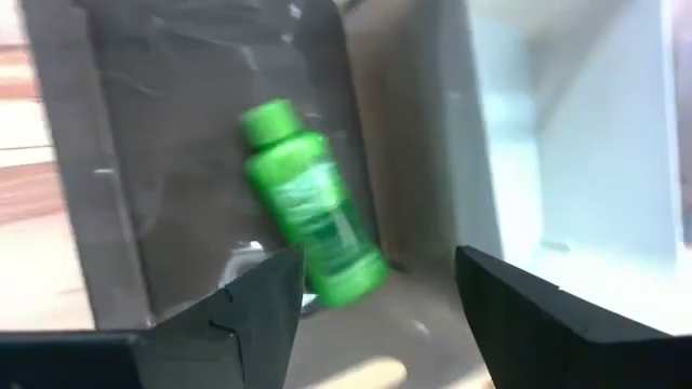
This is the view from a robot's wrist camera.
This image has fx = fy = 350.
Give me the longest visible dimension of the bright green mini bottle at 314,233. Answer in a sentence.
From one end to the other, the bright green mini bottle at 314,233 is roughly 9.9 cm.

How wide is the bright green mini bottle at 314,233, for grasping purposes? Answer in a sentence.
In reality, the bright green mini bottle at 314,233 is 3.4 cm wide.

